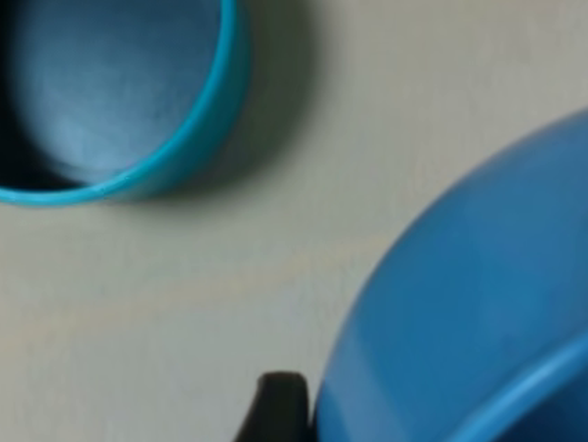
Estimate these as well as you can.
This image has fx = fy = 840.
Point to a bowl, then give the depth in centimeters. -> (529, 320), 7.1 centimeters
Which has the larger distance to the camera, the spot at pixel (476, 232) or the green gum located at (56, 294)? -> no green gum in this image
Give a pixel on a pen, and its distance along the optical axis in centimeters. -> not in view
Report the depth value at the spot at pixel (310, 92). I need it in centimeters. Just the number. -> 30.4
